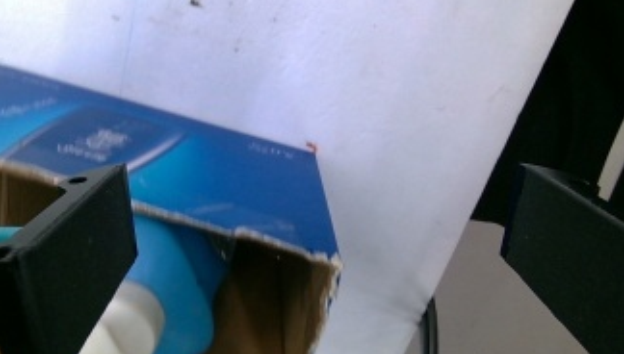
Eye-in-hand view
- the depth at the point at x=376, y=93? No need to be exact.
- 32 centimeters.
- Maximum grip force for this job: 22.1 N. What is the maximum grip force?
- The maximum grip force is 22.1 N.
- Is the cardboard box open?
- Yes, the box is open.
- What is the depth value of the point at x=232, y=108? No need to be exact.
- 31 centimeters.
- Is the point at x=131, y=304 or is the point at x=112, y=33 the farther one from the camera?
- The point at x=112, y=33.
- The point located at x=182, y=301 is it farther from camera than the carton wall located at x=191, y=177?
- No.
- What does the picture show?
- An open blue cardboard box with a blue and white item inside sits on a white surface, with black gripper fingers at both sides of the view.
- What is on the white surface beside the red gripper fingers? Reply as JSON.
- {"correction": "the gripper fingers are black, not red", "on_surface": "an open cardboard box"}
